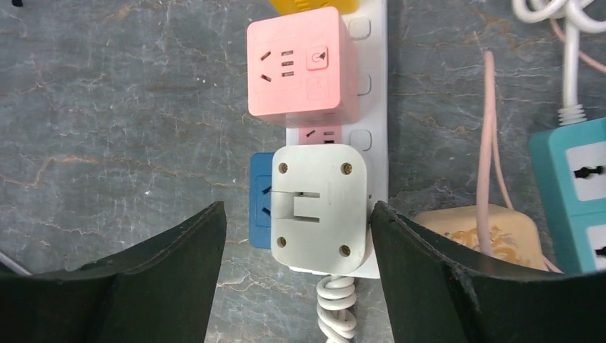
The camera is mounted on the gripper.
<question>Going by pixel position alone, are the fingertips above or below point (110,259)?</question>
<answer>The fingertips appear above point (110,259) in the photo.</answer>
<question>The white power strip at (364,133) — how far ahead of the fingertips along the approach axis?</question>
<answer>About 3.3 in.</answer>
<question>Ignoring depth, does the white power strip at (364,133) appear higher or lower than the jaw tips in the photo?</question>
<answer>In the photo, the white power strip at (364,133) appears higher than the jaw tips.</answer>
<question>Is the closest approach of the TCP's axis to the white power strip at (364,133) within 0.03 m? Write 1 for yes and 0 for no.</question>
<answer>0</answer>
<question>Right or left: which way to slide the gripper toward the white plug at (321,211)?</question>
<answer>My answer: right.</answer>
